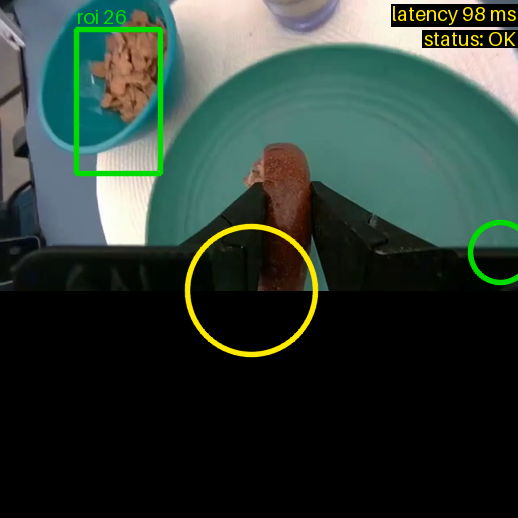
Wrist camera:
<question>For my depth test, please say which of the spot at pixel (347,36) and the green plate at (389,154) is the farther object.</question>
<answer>spot at pixel (347,36)</answer>
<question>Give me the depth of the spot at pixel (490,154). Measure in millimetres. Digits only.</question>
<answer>152</answer>
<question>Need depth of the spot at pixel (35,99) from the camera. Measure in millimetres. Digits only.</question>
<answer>354</answer>
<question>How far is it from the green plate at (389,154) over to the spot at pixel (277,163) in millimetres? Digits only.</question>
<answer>116</answer>
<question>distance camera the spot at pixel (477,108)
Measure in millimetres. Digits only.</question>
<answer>147</answer>
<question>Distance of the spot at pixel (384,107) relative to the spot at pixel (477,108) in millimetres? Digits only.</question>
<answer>50</answer>
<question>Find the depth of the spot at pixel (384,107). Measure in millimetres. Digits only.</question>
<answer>176</answer>
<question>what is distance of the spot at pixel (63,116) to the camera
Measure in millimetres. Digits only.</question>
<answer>238</answer>
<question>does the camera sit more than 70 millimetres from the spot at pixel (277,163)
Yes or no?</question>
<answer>yes</answer>
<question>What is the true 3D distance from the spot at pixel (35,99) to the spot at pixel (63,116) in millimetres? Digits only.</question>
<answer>176</answer>
